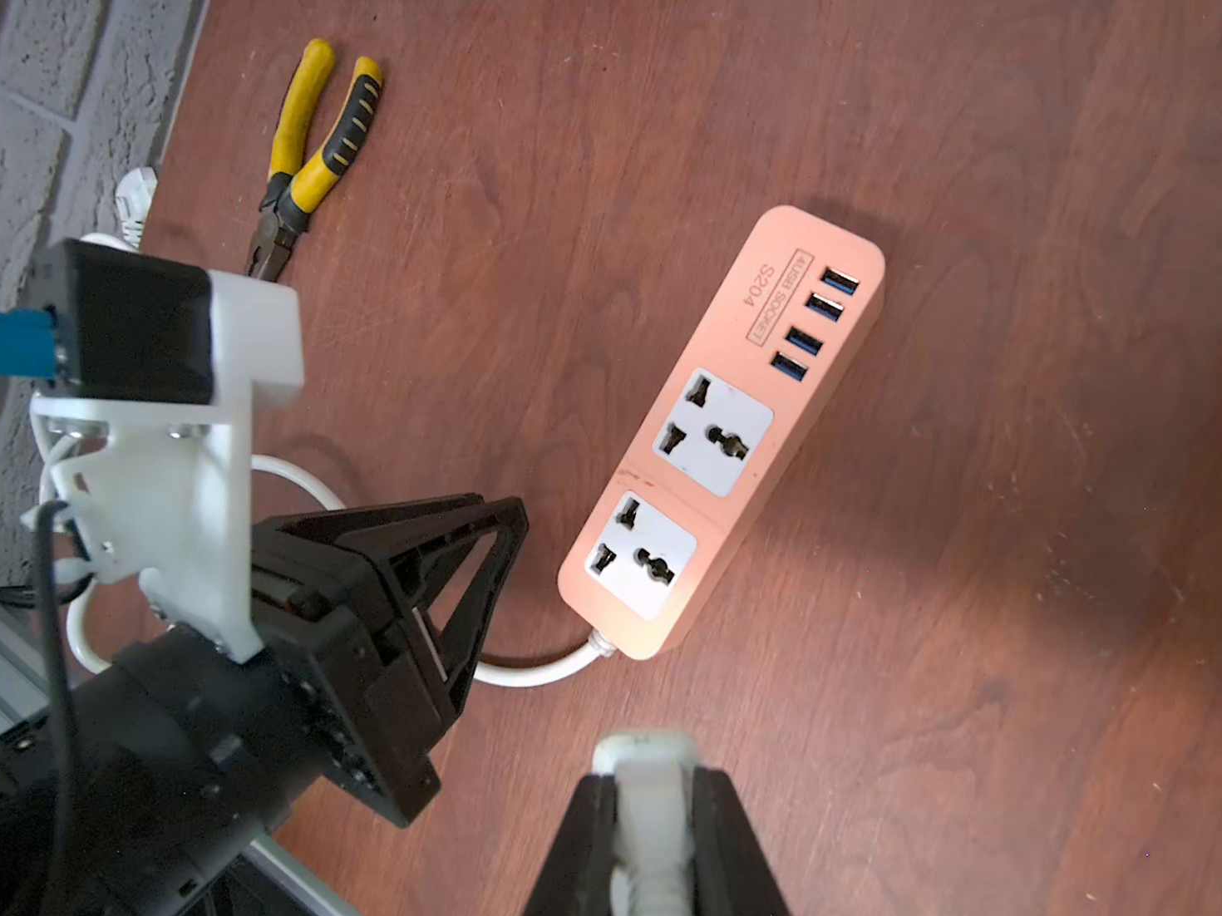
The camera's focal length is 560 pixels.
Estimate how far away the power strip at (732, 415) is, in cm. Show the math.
True size: about 16.3 cm
Edge pixels: (604, 635), (841, 229)
Size in the image = sqrt((841 - 604)^2 + (635 - 229)^2) = 470 px
Distance = focal length * true size / size in the image = 560 * 16.3 / 470 = 19.4 cm
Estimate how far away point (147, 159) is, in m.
0.41
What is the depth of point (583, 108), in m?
0.28
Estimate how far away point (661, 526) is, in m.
0.21
